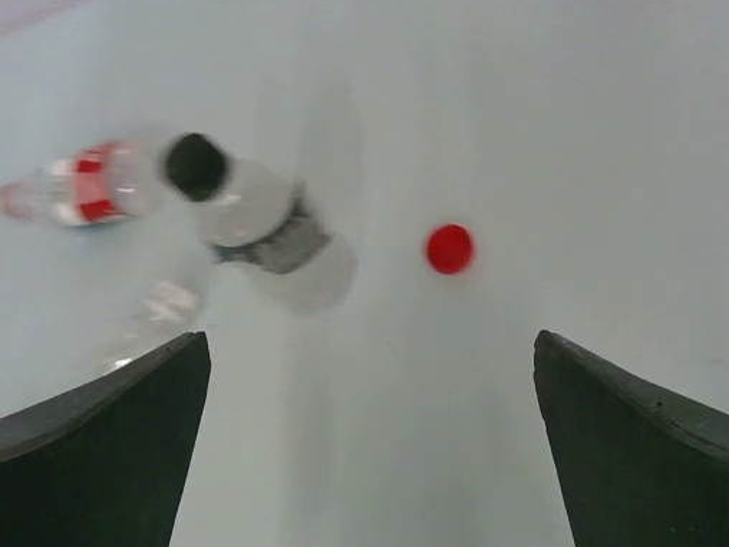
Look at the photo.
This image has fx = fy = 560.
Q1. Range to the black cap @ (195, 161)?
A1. Around 26.4 cm.

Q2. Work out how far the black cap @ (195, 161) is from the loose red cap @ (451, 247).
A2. I'd say 16.9 cm.

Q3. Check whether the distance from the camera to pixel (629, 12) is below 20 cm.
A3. Nope

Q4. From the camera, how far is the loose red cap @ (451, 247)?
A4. It's roughly 36.1 cm from the lens.

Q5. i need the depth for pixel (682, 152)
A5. Close to 34.2 cm.

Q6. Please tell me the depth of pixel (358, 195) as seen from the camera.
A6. Approximately 41.6 cm.

